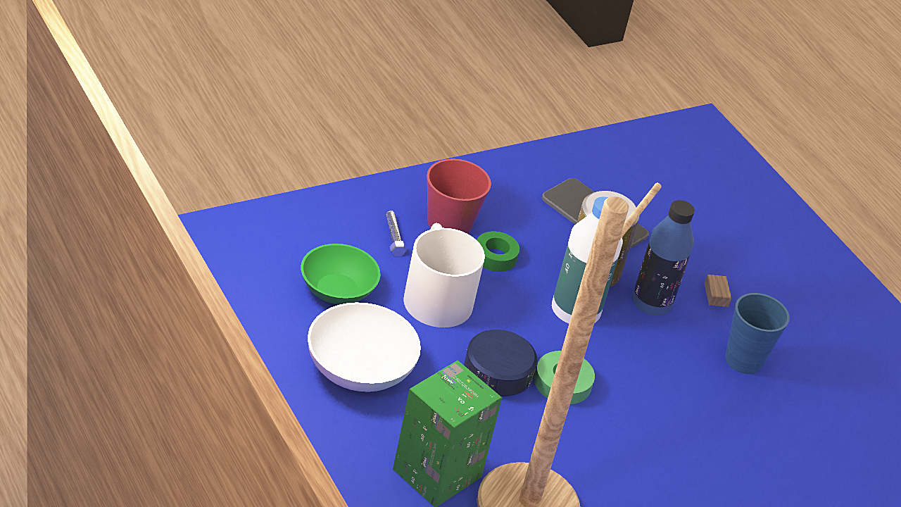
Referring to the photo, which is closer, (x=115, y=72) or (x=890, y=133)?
(x=115, y=72)

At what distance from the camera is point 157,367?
5.747 feet

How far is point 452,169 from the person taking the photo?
2269 millimetres

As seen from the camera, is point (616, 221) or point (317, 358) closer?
point (616, 221)

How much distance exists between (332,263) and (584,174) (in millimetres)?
430

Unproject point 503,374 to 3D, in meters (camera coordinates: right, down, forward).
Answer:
(0.063, 0.143, 2.040)

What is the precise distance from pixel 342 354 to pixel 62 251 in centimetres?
34.9

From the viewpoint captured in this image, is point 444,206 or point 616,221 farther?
point 444,206

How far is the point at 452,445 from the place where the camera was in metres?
1.851

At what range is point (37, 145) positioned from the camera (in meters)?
1.989

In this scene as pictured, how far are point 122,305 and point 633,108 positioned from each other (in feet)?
6.831

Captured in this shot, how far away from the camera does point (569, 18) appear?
12.830 feet

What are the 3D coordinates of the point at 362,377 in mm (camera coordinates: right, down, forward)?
(-104, 147, 2042)

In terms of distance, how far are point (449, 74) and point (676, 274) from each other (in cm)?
162.0

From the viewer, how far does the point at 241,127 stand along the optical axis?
346.1 centimetres

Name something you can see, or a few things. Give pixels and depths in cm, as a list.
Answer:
- bottle (665,261): 215.2 cm

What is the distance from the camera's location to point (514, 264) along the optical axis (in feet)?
7.332

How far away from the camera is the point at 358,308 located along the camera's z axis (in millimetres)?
2081
